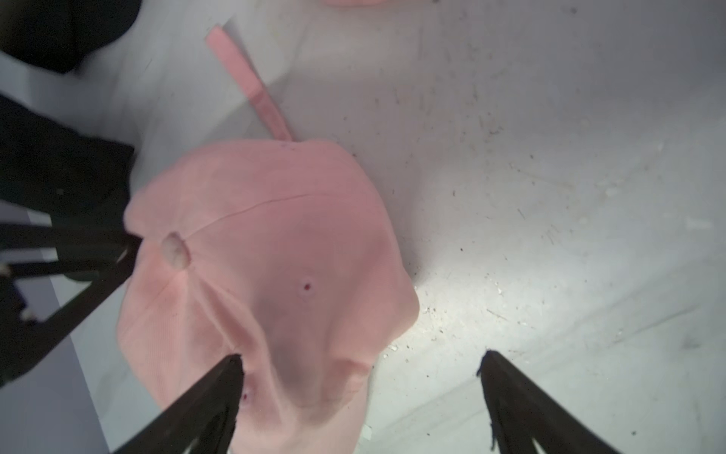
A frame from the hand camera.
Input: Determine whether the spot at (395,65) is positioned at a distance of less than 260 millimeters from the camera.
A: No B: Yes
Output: B
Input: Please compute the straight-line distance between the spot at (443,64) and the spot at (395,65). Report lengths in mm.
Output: 30 millimeters
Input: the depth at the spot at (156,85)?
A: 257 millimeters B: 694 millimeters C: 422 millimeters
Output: A
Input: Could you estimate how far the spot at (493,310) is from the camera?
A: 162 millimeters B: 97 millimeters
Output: A
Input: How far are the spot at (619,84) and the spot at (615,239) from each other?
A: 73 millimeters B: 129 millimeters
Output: A
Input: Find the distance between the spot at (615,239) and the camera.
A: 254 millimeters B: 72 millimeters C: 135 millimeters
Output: C
